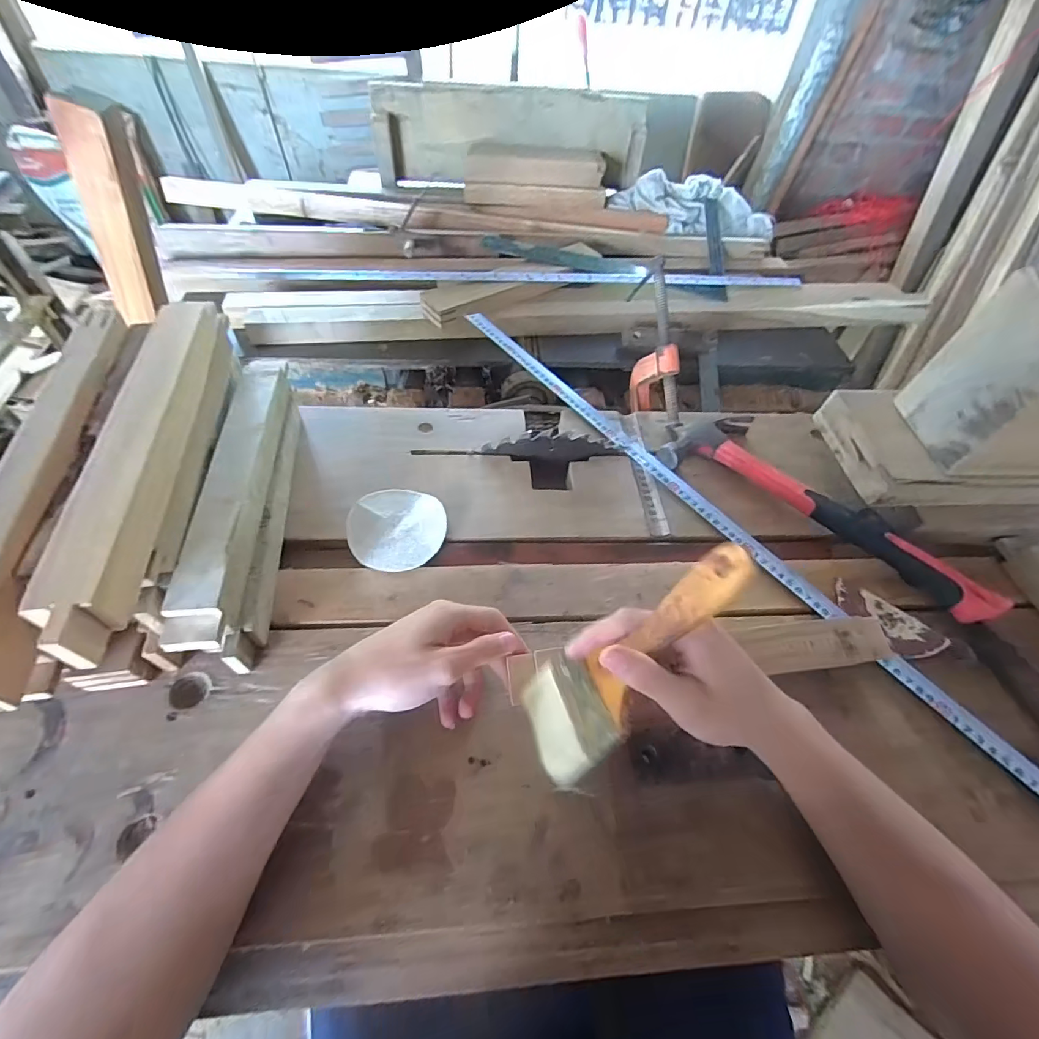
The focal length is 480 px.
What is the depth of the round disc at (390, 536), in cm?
46.2
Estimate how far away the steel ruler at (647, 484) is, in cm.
55.0
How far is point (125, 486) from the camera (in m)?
0.33
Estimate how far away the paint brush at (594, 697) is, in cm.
30.2
